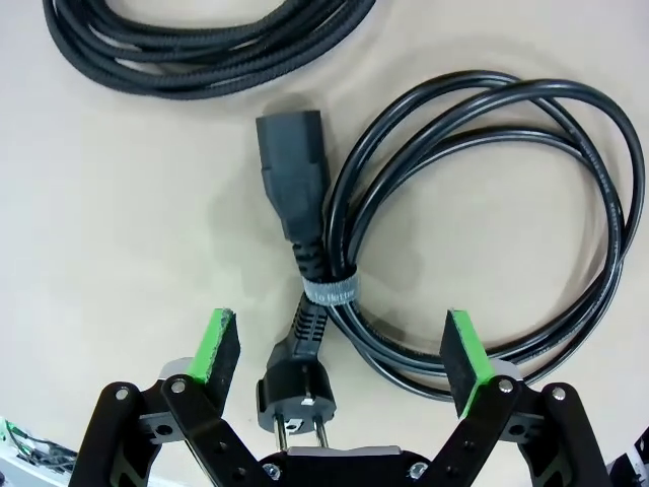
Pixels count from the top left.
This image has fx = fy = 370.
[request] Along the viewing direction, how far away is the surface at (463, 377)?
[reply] 11.2 centimeters
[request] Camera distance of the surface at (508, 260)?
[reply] 15.2 centimeters
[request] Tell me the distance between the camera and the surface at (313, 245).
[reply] 13.5 centimeters
